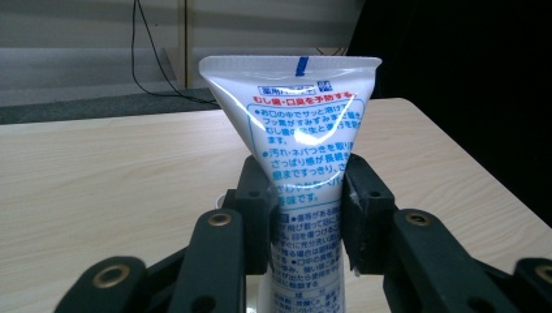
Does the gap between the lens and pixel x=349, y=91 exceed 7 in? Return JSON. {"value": false}
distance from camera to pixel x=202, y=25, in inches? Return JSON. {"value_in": 53}
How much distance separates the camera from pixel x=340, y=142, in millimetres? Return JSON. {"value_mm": 89}
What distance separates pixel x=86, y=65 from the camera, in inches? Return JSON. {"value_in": 52}
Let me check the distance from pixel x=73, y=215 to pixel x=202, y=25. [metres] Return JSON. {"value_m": 1.27}
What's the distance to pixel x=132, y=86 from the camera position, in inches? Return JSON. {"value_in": 55}
